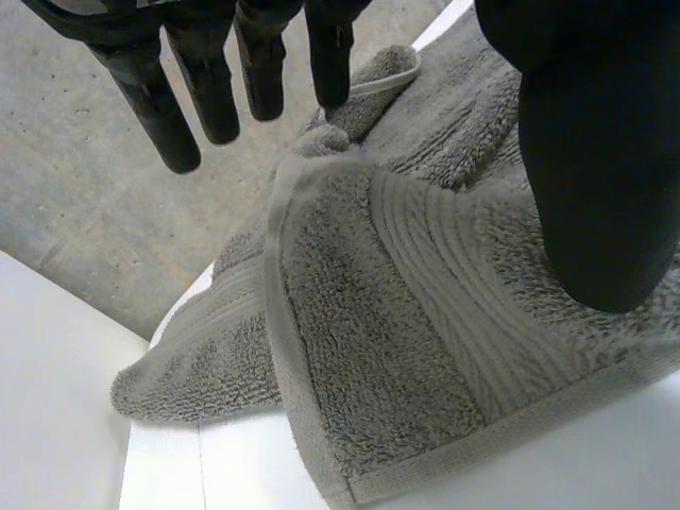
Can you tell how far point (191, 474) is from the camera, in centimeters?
22.4

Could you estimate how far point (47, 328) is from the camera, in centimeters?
36.9

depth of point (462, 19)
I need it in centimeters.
35.6

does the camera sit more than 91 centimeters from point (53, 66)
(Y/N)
N

